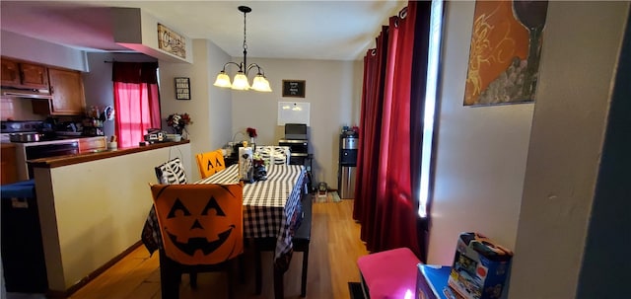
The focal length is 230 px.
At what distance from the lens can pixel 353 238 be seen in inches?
103

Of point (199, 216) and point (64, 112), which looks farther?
point (64, 112)

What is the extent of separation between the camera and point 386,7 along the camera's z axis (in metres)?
2.06

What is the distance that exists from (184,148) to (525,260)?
11.1ft

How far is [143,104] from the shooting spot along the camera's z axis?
402 centimetres

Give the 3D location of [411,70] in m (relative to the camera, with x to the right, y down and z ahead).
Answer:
(0.66, -0.54, 1.61)

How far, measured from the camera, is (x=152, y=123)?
160 inches

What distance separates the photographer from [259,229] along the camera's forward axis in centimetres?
150

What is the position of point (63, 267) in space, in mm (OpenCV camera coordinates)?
(-1779, 835, 1647)

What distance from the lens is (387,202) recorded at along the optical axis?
1.95 meters

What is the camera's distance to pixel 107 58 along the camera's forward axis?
4066 millimetres

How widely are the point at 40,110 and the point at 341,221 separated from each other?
490 centimetres

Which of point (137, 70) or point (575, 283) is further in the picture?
point (137, 70)

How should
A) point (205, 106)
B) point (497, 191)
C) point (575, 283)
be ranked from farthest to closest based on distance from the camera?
point (205, 106) > point (497, 191) > point (575, 283)

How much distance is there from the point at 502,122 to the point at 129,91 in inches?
200

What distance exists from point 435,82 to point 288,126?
2.82m

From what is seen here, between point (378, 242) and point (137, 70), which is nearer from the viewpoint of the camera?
point (378, 242)

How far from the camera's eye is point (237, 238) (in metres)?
1.40

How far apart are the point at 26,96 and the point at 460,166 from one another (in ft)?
17.2

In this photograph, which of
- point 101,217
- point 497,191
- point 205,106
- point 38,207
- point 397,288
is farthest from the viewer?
point 205,106

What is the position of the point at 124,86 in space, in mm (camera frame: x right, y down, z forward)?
(-3280, -1085, 4012)

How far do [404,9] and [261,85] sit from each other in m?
1.30

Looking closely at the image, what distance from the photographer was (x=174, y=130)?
3281 millimetres
